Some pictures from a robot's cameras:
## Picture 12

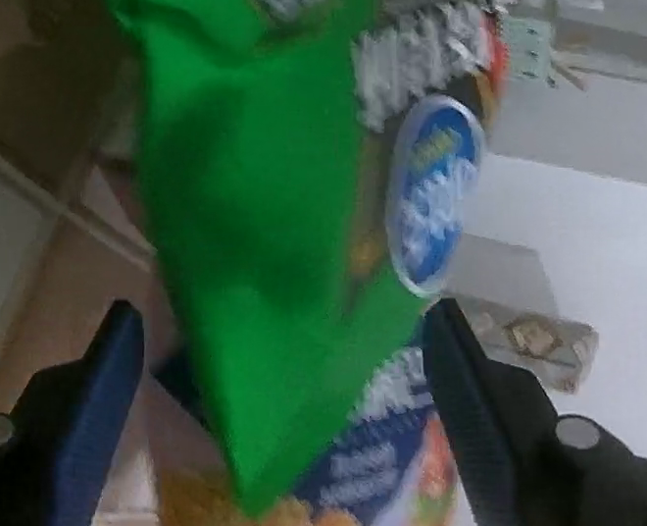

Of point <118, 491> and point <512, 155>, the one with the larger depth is point <512, 155>.
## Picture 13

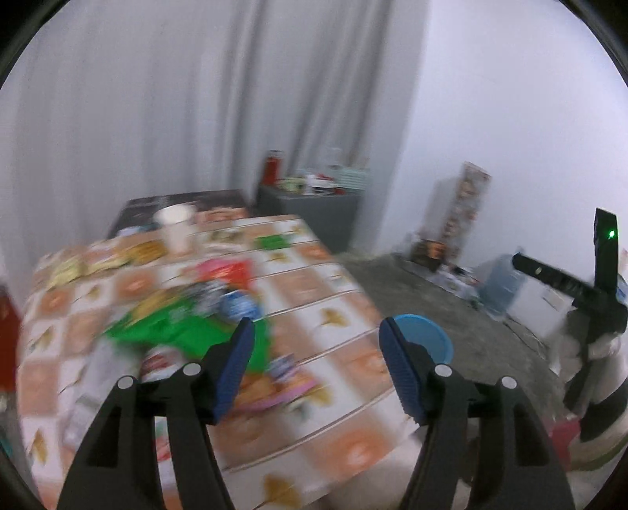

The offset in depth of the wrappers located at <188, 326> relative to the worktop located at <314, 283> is -22 centimetres.
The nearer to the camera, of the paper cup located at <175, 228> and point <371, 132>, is the paper cup located at <175, 228>.
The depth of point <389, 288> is 132 centimetres.
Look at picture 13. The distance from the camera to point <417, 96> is 105 centimetres.
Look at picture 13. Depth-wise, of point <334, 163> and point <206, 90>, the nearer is point <206, 90>.
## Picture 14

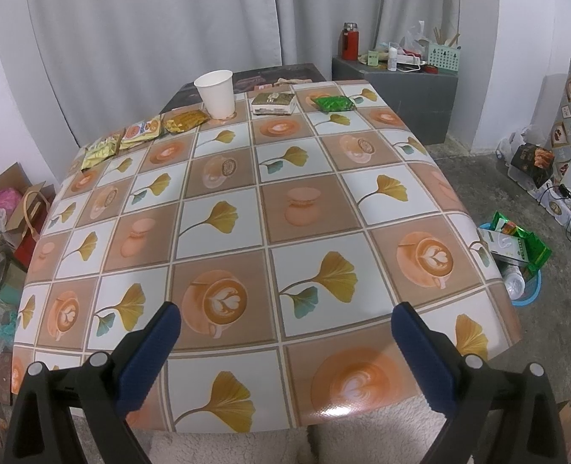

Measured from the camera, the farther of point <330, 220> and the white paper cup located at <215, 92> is the white paper cup located at <215, 92>.
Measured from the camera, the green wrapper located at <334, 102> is 44 centimetres away.
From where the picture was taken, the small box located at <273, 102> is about 43 centimetres away.
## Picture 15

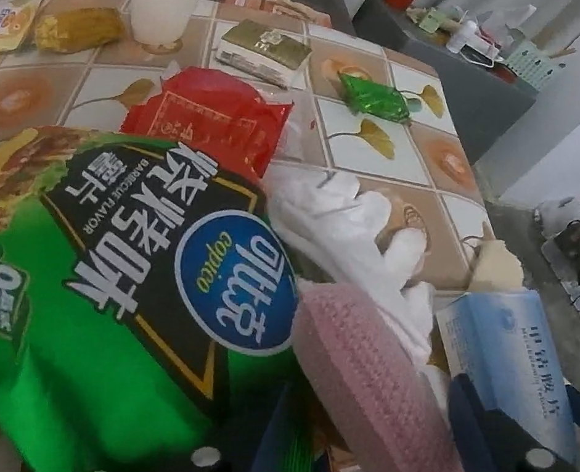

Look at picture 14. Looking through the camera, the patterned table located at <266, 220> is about 28 centimetres away.
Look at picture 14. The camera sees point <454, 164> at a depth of 107 centimetres.
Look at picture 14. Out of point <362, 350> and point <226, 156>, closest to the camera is point <362, 350>.
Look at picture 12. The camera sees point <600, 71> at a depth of 132 centimetres.
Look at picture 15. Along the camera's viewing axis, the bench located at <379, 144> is 32 centimetres out.
